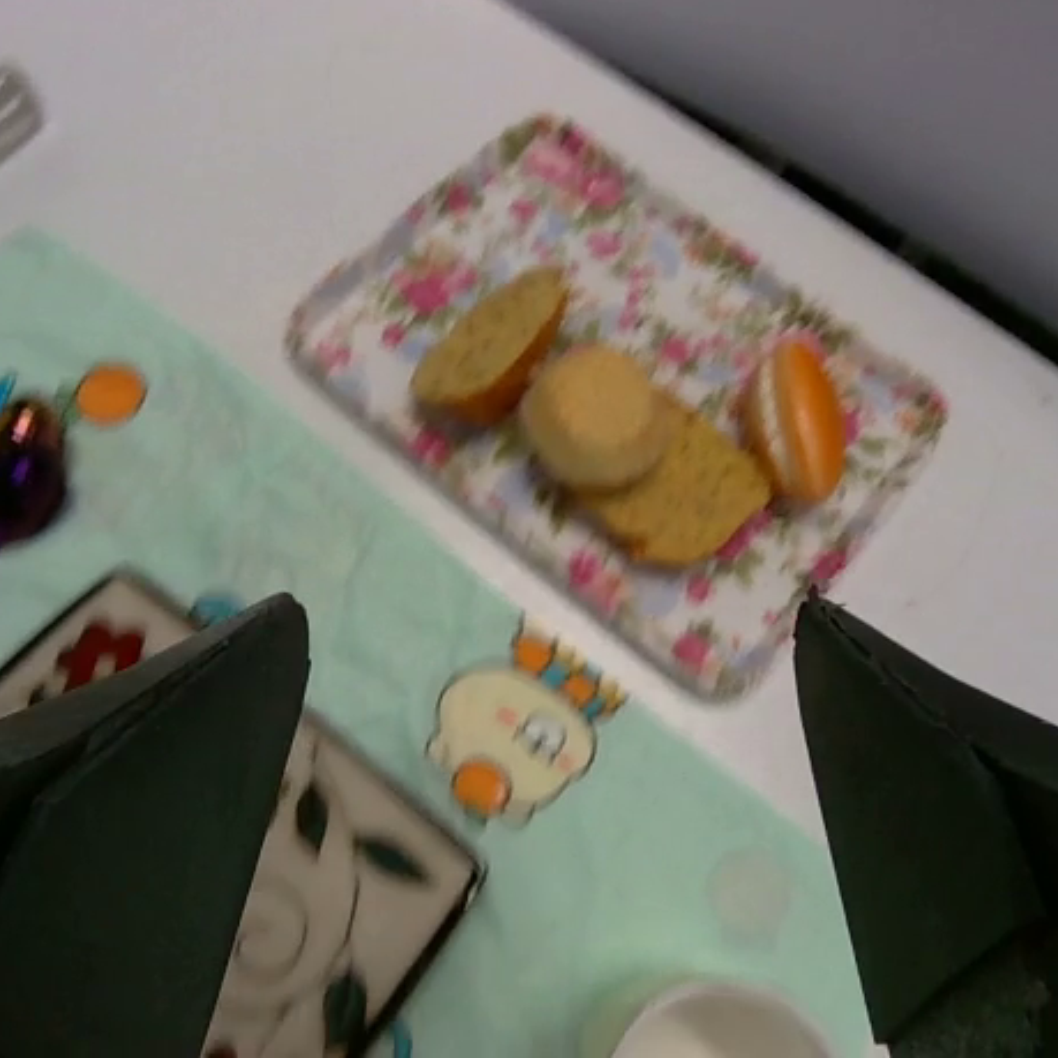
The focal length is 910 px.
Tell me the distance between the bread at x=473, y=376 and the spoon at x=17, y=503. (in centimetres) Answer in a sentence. A straight line from the bread at x=473, y=376 to the spoon at x=17, y=503 would be 21.0 cm long.
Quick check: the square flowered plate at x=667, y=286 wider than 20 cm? yes
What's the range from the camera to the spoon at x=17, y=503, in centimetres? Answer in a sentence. The spoon at x=17, y=503 appears at a camera distance of 39.6 cm.
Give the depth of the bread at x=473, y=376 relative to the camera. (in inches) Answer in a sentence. Looking through the camera, the bread at x=473, y=376 is about 16.6 in away.
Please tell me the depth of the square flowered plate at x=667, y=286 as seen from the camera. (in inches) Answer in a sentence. The camera is separated from the square flowered plate at x=667, y=286 by 19.7 in.
